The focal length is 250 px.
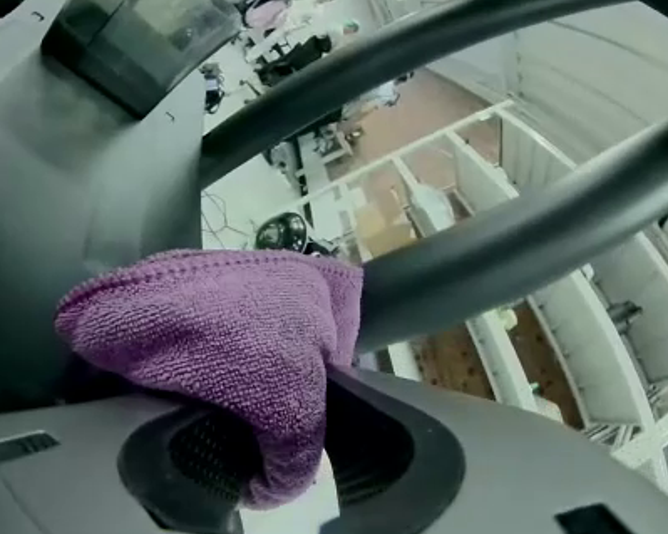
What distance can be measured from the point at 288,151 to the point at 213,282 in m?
3.51

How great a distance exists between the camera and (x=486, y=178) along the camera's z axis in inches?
53.80

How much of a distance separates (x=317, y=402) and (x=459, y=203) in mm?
2313

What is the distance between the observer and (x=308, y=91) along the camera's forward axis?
0.20 m

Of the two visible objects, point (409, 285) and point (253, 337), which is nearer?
point (253, 337)

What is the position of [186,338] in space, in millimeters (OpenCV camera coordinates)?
(-44, 23, 69)

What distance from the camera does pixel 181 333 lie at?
6.9 cm

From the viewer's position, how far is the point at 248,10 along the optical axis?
1694mm

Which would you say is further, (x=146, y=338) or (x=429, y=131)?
(x=429, y=131)

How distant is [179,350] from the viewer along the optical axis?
0.07m

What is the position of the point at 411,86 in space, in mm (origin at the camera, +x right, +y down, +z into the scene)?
(1248, -2699, 3276)

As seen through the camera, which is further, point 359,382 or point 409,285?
point 409,285

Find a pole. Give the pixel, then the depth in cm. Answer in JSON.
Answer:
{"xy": [526, 246], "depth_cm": 11.0}

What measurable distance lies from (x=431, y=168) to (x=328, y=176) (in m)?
1.22

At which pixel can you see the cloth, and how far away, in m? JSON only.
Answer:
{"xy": [221, 335], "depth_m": 0.072}

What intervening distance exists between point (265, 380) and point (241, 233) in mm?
1447

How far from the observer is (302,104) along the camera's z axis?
0.668 feet

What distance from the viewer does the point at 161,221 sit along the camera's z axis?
143 mm

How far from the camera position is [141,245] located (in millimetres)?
124
